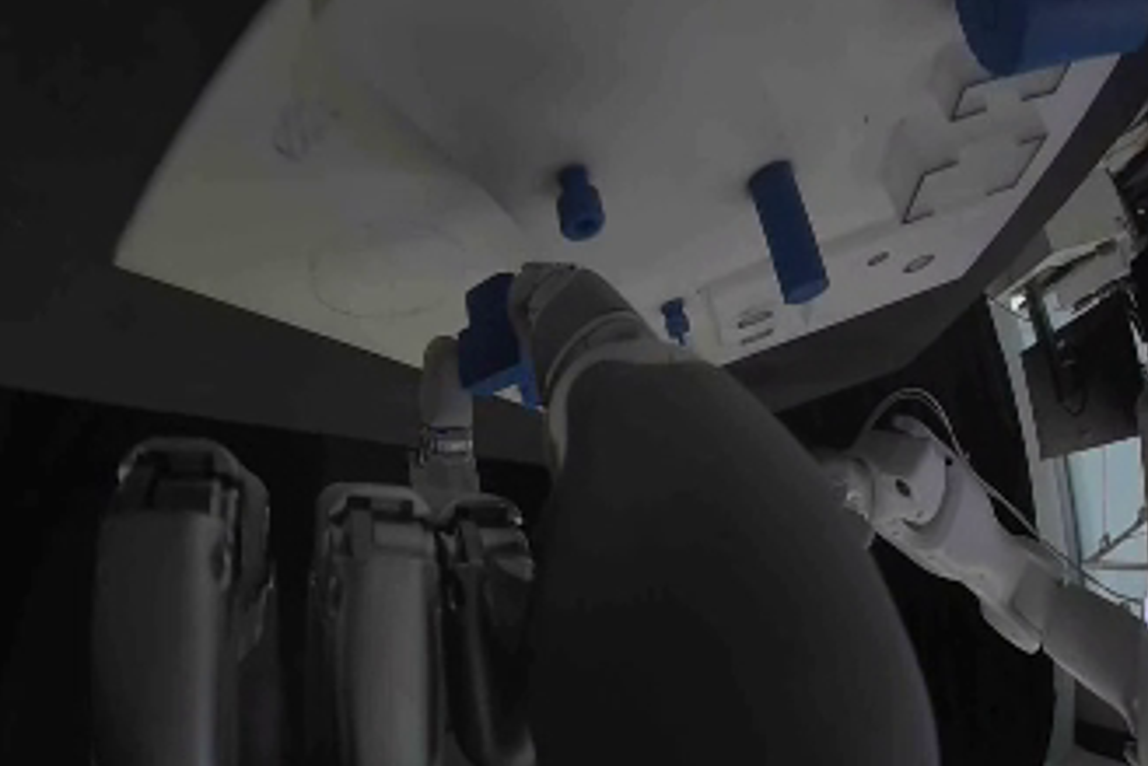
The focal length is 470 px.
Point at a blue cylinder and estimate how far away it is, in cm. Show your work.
Position in the image: (796, 260)
Endpoints: (766, 165), (809, 298)
Size in pixels = sqrt((809 - 766)**2 + (298 - 165)**2) = 140 px
Real size ~ 3.9 cm
Depth = focal length * real size / size in pixels = 470 * 3.9 / 140 = 13.1 cm
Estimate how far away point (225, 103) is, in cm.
9.1
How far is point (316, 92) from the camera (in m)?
0.098
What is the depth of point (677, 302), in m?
0.259
